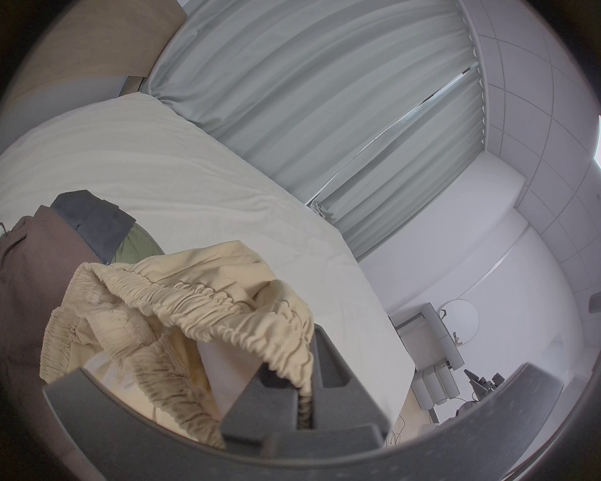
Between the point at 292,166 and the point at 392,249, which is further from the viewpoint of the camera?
the point at 392,249

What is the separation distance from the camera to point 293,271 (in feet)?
1.764

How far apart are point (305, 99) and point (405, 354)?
1727 millimetres

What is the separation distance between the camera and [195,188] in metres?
0.407

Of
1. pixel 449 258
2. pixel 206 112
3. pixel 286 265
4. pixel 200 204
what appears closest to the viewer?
pixel 200 204

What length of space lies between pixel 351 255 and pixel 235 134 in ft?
4.307

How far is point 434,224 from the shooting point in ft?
5.881

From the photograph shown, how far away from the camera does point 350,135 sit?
1022mm

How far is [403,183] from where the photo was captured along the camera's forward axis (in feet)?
5.015

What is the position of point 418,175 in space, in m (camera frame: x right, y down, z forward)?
(1.287, -0.717, 1.456)

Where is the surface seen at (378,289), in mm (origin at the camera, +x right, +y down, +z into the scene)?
(1103, 681, 2107)

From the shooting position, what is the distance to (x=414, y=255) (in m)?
1.901

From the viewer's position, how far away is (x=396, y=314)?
6.881 feet

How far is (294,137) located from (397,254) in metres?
1.944

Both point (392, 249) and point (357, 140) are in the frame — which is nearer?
point (357, 140)

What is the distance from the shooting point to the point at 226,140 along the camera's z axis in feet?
2.780

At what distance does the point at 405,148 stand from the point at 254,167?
1280mm

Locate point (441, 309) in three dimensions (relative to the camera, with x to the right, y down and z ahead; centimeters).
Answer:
(204.9, 99.2, 177.8)

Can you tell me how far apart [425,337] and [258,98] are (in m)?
3.310

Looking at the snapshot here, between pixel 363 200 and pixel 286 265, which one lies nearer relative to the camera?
pixel 286 265

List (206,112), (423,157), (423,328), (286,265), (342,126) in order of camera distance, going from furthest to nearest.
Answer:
(423,328) > (423,157) > (342,126) > (206,112) > (286,265)

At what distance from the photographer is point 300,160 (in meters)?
1.097

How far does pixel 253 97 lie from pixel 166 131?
1.777 feet
